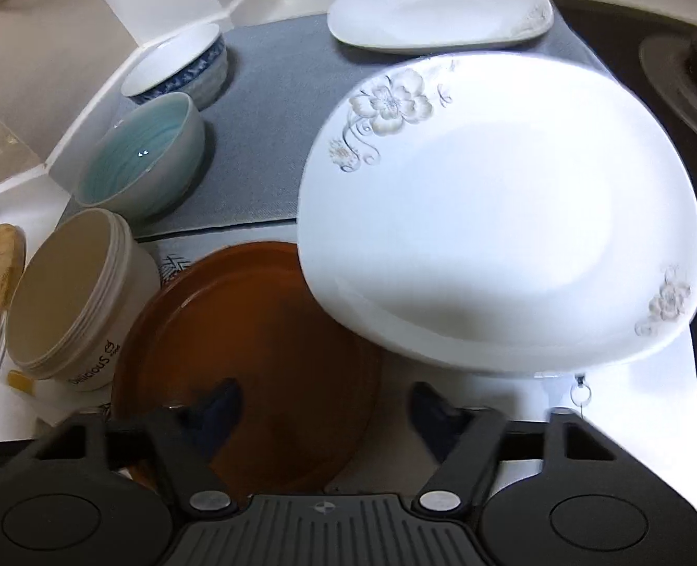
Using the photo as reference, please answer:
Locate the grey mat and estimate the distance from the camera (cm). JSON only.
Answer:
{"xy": [268, 167], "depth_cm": 25.8}

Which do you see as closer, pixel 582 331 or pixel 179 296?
pixel 582 331

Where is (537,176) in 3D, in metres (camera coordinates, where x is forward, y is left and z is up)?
(0.197, -0.107, 0.060)

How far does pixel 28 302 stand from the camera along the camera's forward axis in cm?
21.5

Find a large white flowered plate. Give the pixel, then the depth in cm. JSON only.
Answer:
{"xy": [502, 209], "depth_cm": 19.6}

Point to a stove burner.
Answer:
[695,78]

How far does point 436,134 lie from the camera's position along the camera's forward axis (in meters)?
0.227

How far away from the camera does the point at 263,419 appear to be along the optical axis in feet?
0.585

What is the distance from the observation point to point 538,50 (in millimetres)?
247

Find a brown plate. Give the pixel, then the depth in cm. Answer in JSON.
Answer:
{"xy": [252, 355], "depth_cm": 19.6}

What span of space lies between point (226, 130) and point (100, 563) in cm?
31.4

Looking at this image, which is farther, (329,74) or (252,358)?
(329,74)

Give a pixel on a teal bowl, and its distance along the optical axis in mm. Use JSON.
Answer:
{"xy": [143, 157], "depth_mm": 287}

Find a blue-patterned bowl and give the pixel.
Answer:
(179, 68)

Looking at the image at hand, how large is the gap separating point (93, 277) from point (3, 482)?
19.9 cm

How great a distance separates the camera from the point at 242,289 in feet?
0.710

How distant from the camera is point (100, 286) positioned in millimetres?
189

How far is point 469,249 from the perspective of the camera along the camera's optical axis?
0.191 m

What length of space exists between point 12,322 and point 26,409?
8.4 cm

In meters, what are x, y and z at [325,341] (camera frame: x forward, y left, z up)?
(0.187, 0.011, -0.028)

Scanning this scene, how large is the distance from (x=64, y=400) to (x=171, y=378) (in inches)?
4.20

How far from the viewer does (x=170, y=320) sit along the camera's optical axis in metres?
0.217

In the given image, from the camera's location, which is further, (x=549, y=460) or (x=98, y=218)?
(x=98, y=218)
